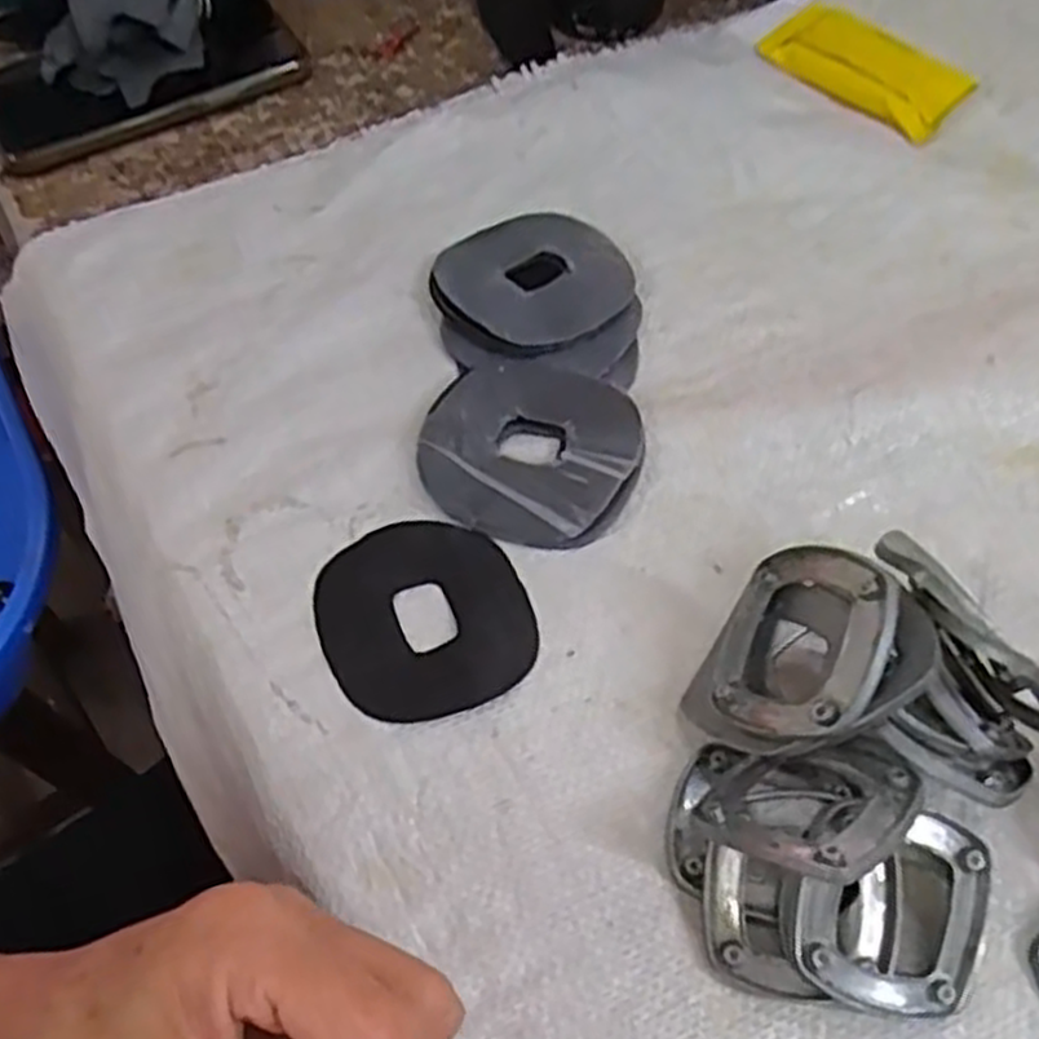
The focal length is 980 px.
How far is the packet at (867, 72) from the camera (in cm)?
48.4
